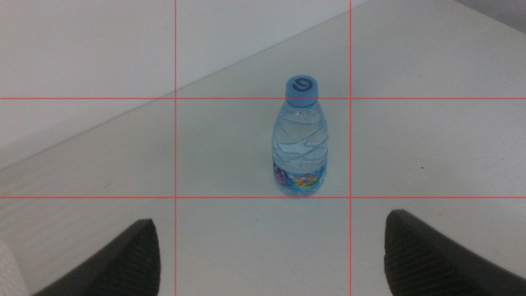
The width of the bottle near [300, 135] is 6.1 centimetres.
